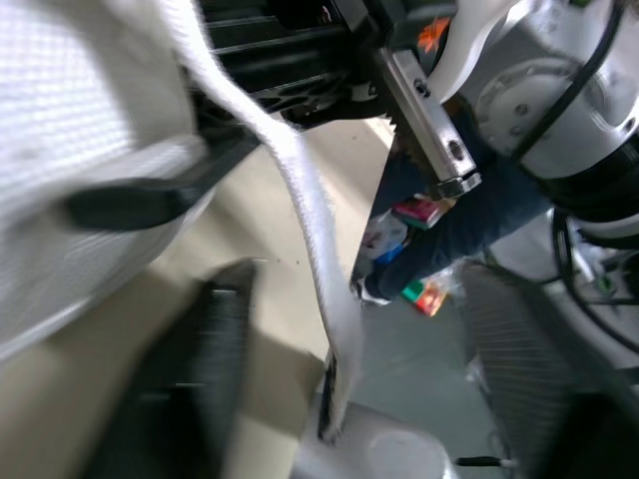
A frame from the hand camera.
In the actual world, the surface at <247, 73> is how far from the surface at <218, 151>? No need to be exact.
30 millimeters
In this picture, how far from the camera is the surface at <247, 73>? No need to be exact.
89 millimeters
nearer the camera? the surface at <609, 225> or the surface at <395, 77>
the surface at <395, 77>
